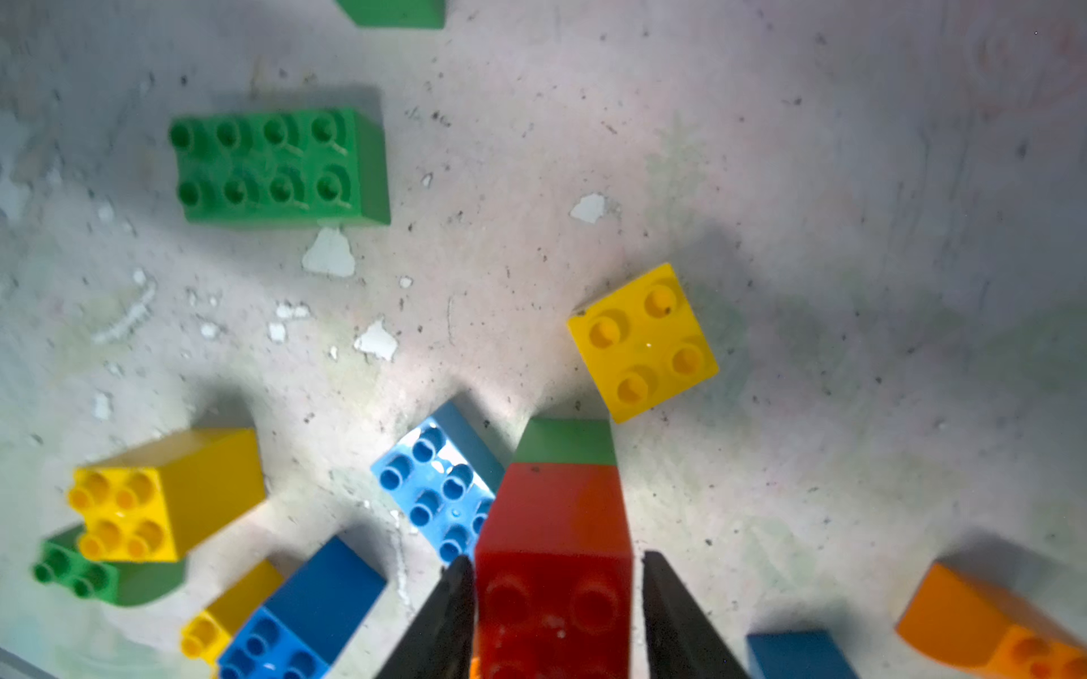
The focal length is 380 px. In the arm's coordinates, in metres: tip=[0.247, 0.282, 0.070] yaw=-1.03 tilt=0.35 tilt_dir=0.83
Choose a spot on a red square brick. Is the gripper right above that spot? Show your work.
Red square brick: at (553, 506)
Where the gripper would land: (551, 570)
Offset right in the picture: about 0.000 m
Offset up in the picture: about 0.017 m
Picture right, in the arm's axes = (cos(yaw), sin(yaw)) = (cos(-1.03), sin(-1.03)) = (0.515, -0.857)
Picture up, in the arm's axes = (-sin(yaw), cos(yaw)) = (0.857, 0.515)
Move = offset right * picture right + offset up * picture up = 0.000 * (0.515, -0.857) + 0.017 * (0.857, 0.515) = (0.015, 0.009) m
Target = tip + move = (0.247, 0.282) + (0.015, 0.009) = (0.262, 0.291) m
Length of the move = sqrt(0.015^2 + 0.009^2) = 0.017 m
Lined up (within 0.02 m)? 0.017 < 0.02, so yes
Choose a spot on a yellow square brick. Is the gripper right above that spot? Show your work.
Yellow square brick: at (641, 342)
Where the gripper would land: (551, 570)
Offset right in the picture: about 0.022 m
Offset up in the picture: about 0.052 m
Picture right, in the arm's axes = (cos(yaw), sin(yaw)) = (cos(-1.03), sin(-1.03)) = (0.515, -0.857)
Picture up, in the arm's axes = (-sin(yaw), cos(yaw)) = (0.857, 0.515)
Move = offset right * picture right + offset up * picture up = 0.022 * (0.515, -0.857) + 0.052 * (0.857, 0.515) = (0.056, 0.008) m
Target = tip + move = (0.247, 0.282) + (0.056, 0.008) = (0.303, 0.290) m
Length of the move = sqrt(0.056^2 + 0.008^2) = 0.057 m
Lined up (within 0.02 m)? 0.057 >= 0.02, so no
